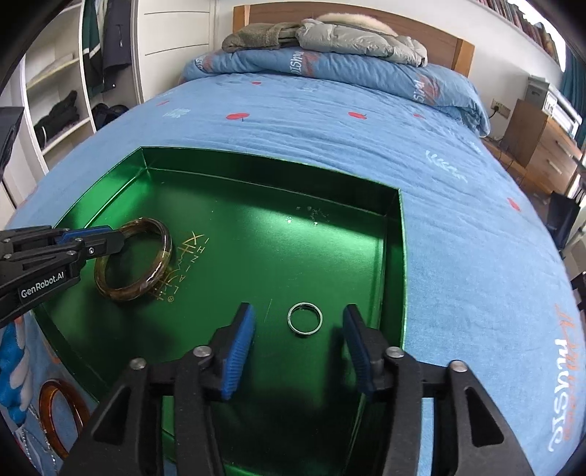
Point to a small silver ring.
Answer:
(304,318)

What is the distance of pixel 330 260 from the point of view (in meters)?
0.162

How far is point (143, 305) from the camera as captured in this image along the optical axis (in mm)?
125

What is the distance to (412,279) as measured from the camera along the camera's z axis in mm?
158

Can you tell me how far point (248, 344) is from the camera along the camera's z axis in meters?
0.106

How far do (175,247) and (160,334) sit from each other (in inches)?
2.74

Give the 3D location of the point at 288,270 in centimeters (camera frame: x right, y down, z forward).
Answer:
(-0.7, 1.4, 15.4)

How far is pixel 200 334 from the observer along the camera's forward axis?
0.120 metres

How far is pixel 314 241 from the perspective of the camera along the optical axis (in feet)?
0.566

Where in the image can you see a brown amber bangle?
(160,252)

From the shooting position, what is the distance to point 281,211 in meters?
0.190

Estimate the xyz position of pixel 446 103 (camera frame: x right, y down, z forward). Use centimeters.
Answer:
(64.7, -64.1, 67.1)

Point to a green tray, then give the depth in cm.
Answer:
[394, 256], 14.4 cm

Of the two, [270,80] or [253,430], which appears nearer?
[253,430]

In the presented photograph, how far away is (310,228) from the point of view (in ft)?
0.591

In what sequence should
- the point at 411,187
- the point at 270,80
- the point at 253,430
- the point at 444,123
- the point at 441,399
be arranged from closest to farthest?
1. the point at 441,399
2. the point at 253,430
3. the point at 411,187
4. the point at 444,123
5. the point at 270,80

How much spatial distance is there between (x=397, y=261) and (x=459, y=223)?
0.153 meters

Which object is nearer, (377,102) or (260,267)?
(260,267)

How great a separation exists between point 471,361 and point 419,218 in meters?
0.150

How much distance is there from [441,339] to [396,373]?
0.091 m
